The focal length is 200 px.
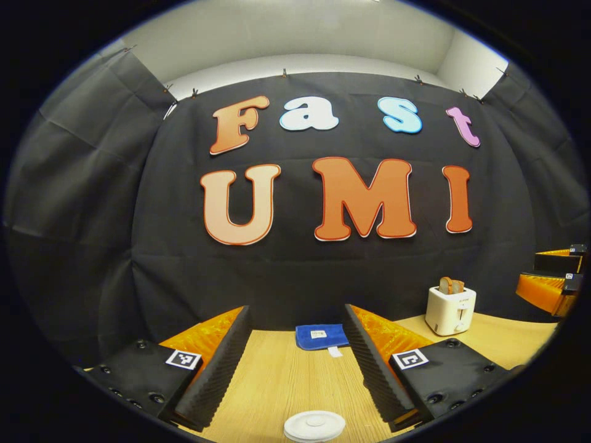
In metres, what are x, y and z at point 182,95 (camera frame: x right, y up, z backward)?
(-0.701, 0.900, -0.826)

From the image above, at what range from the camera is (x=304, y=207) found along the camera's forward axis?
666 millimetres

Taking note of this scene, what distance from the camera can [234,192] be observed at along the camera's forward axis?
0.687 metres

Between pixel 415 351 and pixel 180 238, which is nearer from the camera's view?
pixel 415 351

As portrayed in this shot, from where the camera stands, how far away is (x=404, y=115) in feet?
2.200

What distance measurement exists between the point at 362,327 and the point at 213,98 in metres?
1.118

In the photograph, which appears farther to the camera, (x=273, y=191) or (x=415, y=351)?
(x=273, y=191)

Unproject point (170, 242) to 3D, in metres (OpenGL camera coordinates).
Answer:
(-0.490, -0.091, -0.655)

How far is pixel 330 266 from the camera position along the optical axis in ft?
2.147

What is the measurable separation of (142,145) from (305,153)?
2.459ft

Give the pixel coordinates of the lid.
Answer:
[314,426]

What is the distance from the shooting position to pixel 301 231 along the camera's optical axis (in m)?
0.665

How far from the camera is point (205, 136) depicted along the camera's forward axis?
72.5cm

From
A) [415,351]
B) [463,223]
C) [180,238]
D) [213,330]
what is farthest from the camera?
[180,238]

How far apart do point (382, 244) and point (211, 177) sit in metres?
0.687

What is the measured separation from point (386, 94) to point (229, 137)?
0.786m

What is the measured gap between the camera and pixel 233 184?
0.690m

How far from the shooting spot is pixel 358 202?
0.652 m
